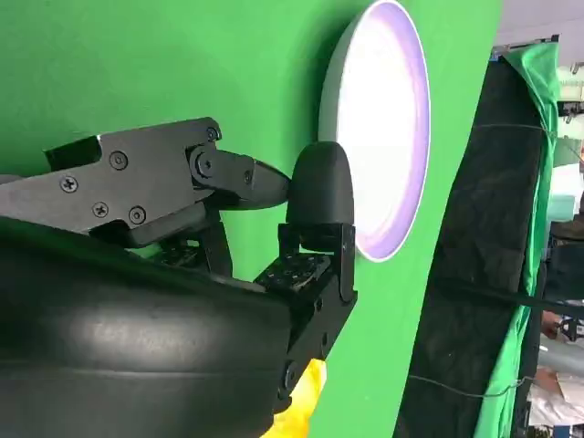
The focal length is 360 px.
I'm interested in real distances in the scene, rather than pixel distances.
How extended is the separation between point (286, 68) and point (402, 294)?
0.828 ft

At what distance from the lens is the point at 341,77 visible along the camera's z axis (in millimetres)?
194

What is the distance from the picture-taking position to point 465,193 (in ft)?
2.48

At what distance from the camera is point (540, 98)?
2.404 ft

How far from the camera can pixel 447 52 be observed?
0.38 meters

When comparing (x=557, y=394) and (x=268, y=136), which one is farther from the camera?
(x=557, y=394)

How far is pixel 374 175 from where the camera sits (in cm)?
27.7

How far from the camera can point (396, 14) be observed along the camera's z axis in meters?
0.26

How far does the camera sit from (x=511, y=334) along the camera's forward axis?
2.083 ft

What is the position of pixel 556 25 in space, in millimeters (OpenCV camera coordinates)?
(816, -612, 1096)

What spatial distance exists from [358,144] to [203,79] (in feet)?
0.43

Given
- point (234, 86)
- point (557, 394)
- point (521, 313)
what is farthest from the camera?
point (557, 394)

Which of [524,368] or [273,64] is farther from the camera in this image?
[524,368]

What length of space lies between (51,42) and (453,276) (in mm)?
756

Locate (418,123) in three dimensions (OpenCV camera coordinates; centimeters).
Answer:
(11.2, -8.8, 31.6)

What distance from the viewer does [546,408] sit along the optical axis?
2.975 feet

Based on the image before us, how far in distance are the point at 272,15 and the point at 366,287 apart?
205mm

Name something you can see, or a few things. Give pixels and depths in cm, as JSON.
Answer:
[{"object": "plate", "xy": [383, 128], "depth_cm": 27.9}]
